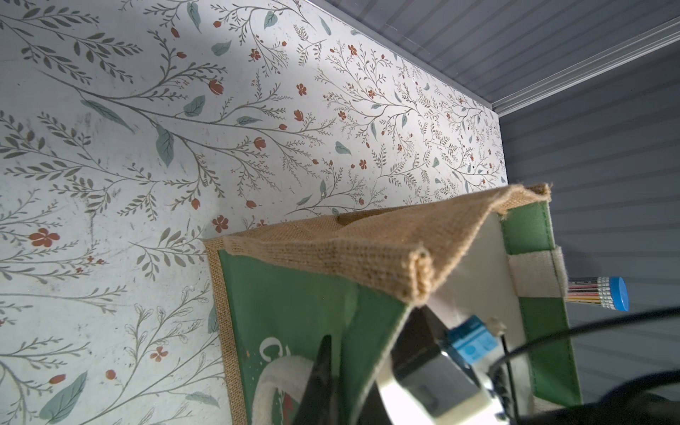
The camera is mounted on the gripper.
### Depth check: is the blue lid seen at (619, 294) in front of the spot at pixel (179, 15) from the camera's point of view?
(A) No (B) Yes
(A) No

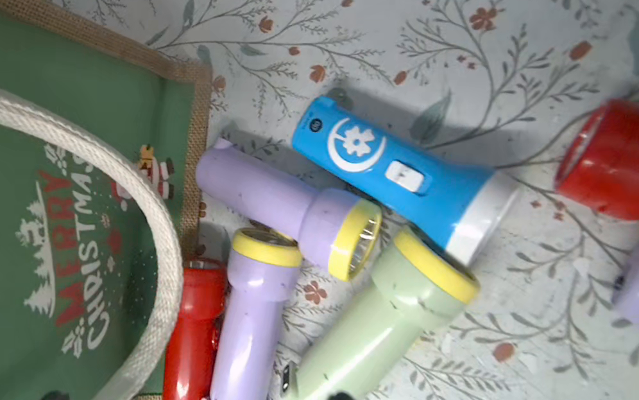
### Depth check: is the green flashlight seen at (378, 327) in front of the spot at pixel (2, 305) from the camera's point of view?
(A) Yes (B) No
(B) No

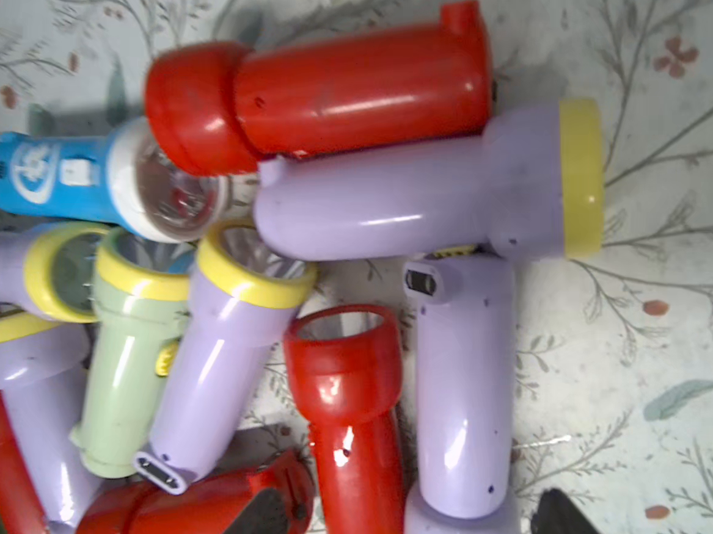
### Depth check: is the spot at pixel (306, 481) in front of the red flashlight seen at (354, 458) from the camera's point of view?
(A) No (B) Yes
(A) No

